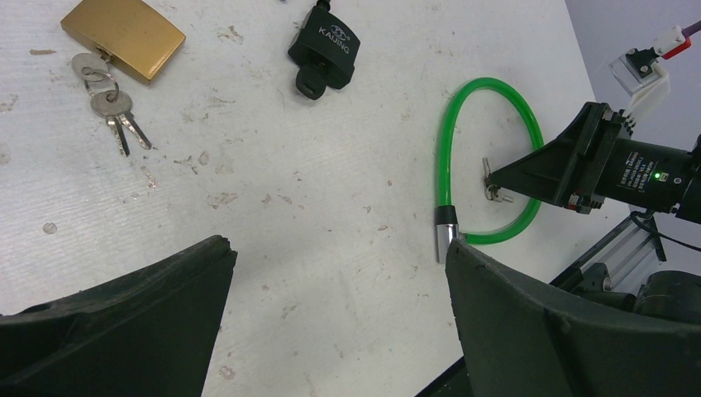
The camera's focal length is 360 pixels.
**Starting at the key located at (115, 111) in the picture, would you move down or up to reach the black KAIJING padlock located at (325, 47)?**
up

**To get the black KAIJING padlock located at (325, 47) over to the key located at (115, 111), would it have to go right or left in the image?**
left

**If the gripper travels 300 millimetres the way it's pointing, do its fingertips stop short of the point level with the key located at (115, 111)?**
no

